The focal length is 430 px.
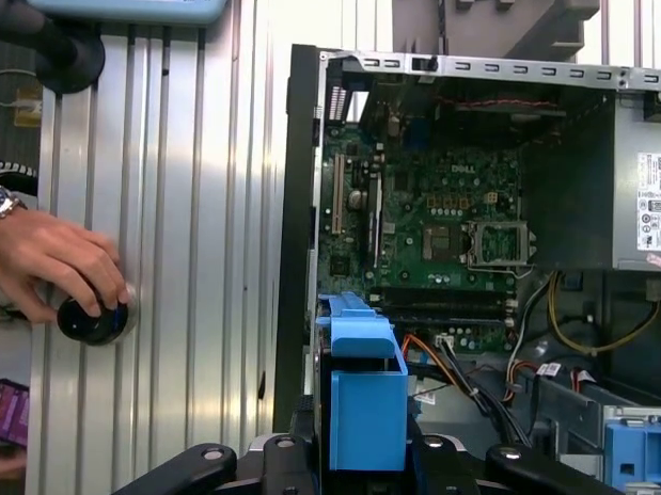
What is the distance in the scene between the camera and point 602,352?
0.455m

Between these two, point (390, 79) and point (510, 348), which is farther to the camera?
point (510, 348)

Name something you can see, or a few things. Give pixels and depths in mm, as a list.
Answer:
- black knob [93,321]: 416 mm

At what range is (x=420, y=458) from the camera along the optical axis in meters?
0.106

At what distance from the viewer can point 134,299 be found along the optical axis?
0.469 m

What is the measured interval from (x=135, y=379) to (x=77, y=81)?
34.4cm

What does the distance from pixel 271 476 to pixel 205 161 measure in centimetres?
43.3

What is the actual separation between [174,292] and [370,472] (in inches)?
15.90

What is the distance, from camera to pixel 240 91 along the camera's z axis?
0.488 meters

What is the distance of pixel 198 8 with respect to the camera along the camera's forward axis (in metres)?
0.453

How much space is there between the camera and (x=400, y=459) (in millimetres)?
113

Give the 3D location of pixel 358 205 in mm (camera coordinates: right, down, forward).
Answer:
(30, -45, 459)

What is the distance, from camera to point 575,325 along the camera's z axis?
0.480 m

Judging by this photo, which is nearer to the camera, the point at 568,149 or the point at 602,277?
the point at 568,149

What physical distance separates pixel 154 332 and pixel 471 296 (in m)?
0.353

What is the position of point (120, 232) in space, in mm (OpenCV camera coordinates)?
(-238, -17, 474)

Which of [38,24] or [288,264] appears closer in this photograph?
[288,264]

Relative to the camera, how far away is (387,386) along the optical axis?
0.374 ft
